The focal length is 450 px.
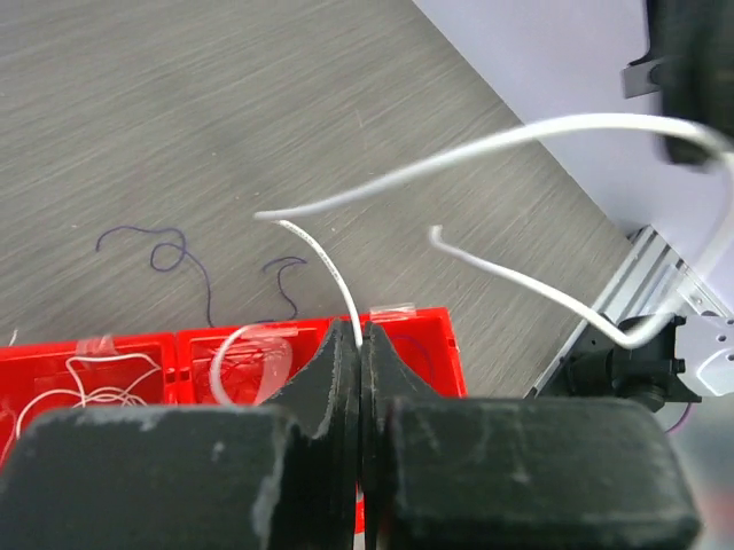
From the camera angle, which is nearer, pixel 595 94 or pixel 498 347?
pixel 498 347

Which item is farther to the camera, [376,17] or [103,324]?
[376,17]

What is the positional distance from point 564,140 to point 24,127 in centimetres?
68.0

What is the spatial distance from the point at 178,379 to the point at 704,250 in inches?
29.19

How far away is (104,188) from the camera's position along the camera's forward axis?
0.433 m

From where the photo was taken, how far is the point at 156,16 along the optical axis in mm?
520

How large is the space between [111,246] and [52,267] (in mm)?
50

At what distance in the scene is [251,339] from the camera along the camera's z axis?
0.356m

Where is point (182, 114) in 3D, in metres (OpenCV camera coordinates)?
(-0.203, -0.179, 0.489)

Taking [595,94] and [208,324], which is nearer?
[208,324]

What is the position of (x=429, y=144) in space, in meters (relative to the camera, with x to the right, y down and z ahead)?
(0.082, -0.177, 0.599)

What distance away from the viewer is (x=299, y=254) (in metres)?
0.480

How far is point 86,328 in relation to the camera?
388 mm

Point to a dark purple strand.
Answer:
(172, 246)

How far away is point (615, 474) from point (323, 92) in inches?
23.43

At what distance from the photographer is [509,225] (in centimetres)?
59.9

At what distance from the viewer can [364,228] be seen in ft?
1.703

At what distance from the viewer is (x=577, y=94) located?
0.646 m
